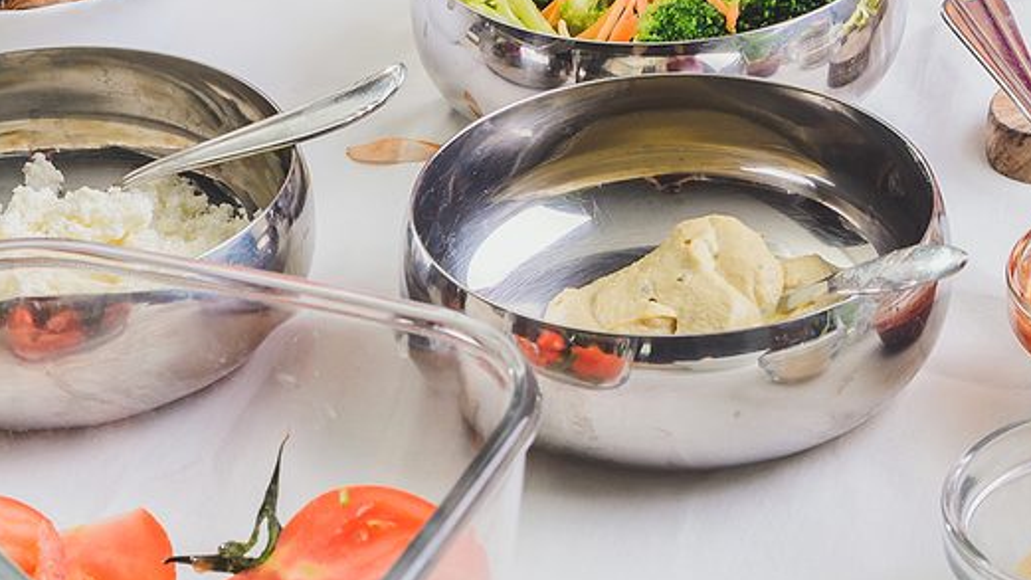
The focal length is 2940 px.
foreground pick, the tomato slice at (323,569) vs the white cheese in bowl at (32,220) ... The tomato slice.
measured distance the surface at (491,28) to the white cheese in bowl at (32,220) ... 156 mm.
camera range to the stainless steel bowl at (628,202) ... 828 mm.
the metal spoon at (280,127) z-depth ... 813 mm.
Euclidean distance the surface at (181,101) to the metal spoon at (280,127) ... 52 mm.
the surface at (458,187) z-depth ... 812 mm.
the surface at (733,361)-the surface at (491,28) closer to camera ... The surface at (733,361).
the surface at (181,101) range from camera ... 854 mm.
